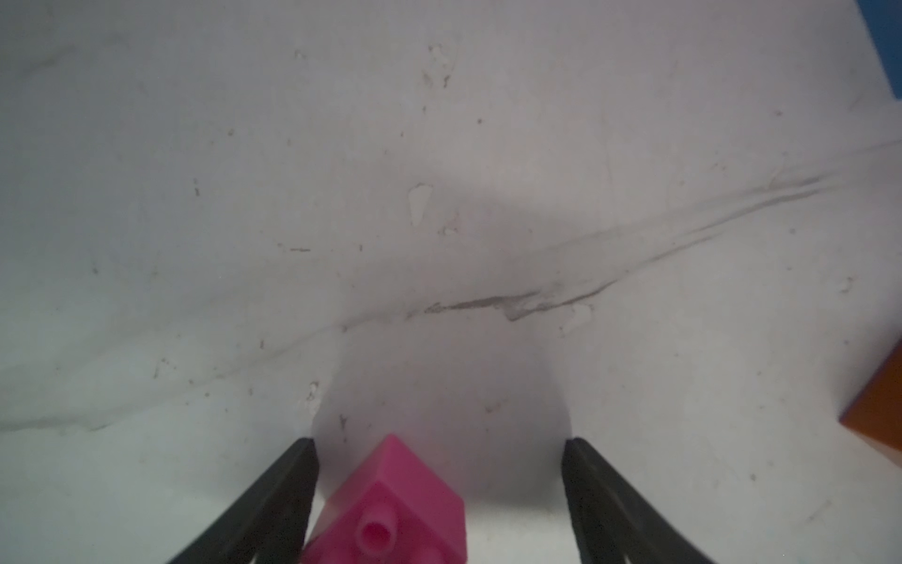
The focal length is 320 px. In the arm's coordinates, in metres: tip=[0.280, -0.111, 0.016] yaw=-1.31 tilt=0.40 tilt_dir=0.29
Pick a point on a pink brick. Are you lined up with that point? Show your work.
Pink brick: at (392, 515)
Where the gripper would land: (445, 454)
Gap right in the image ≈ -0.011 m
Gap up in the image ≈ 0.000 m
Image right, in the arm's axes = (cos(yaw), sin(yaw)) = (cos(-1.31), sin(-1.31)) = (0.258, -0.966)
Image up, in the arm's axes = (-sin(yaw), cos(yaw)) = (0.966, 0.258)
Move = gap right * image right + gap up * image up = -0.011 * (0.258, -0.966) + 0.000 * (0.966, 0.258) = (-0.003, 0.011) m
New position = tip + move = (0.280, -0.111) + (-0.003, 0.011) = (0.277, -0.100) m
Length of the move = sqrt((-0.003)^2 + 0.011^2) = 0.011 m
Lined up (within 0.02 m)? 0.011 < 0.02, so yes
